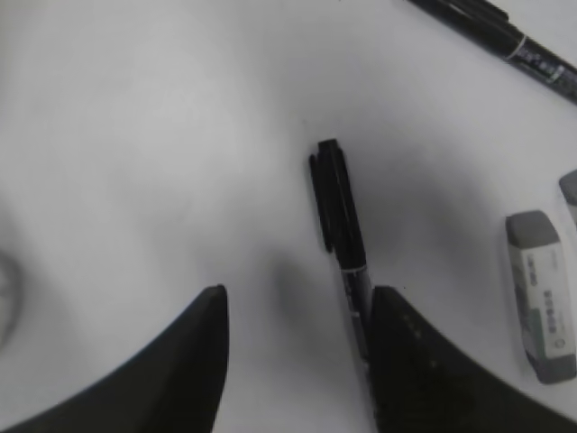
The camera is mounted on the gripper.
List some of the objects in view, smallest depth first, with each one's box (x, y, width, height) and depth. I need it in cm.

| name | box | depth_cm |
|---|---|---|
| black marker pen | [409, 0, 168, 103] | 16.1 |
| black marker pen | [309, 140, 64, 221] | 16.9 |
| gray and white box | [506, 210, 71, 174] | 17.8 |

